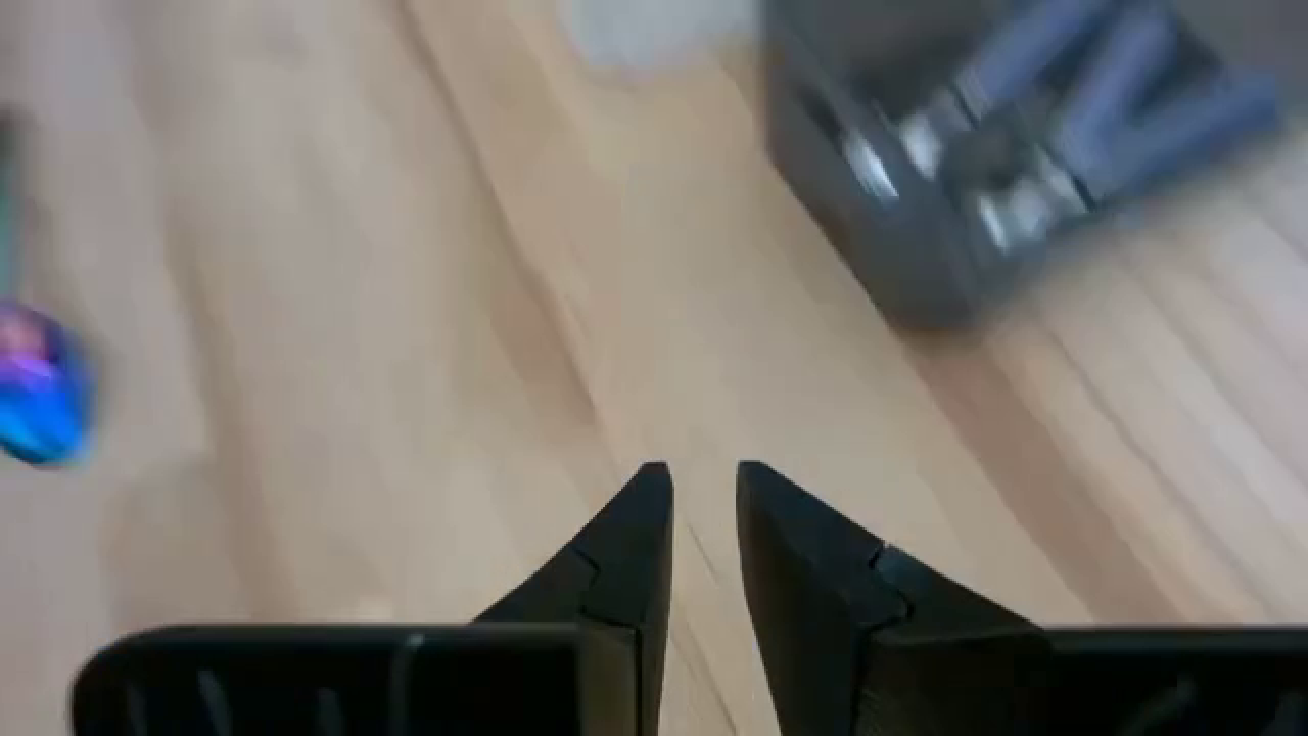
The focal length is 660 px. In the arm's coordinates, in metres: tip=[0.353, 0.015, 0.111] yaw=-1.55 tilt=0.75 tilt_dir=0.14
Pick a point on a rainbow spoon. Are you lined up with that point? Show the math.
Rainbow spoon: pixel (48, 401)
Where the gripper would land if lowered vertically: (723, 561)
Error right in the picture ≈ -0.263 m
Error up in the picture ≈ 0.061 m
Picture right, in the arm's axes = (cos(yaw), sin(yaw)) = (cos(-1.55), sin(-1.55)) = (0.021, -1.000)
Picture up, in the arm's axes = (-sin(yaw), cos(yaw)) = (1.000, 0.021)
Move = error right × picture right + error up × picture up = -0.263 × (0.021, -1.000) + 0.061 × (1.000, 0.021) = (0.055, 0.264) m
New position = tip + move = (0.353, 0.015) + (0.055, 0.264) = (0.408, 0.279) m
Distance to move = √(0.055² + 0.264²) = 0.270 m
Lined up (within 0.02 m)? 0.270 ≥ 0.02, so no
